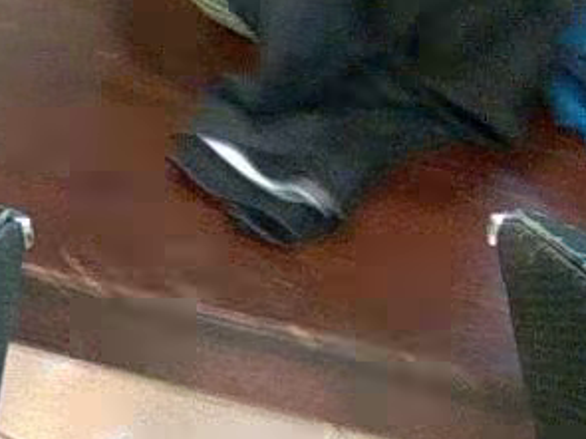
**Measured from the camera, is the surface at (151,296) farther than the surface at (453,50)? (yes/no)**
No.

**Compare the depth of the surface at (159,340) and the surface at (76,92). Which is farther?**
The farther one is the surface at (76,92).

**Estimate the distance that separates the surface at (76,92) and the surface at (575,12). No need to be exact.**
approx 10 inches

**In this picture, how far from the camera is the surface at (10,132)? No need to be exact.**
The surface at (10,132) sits about 15 inches away.

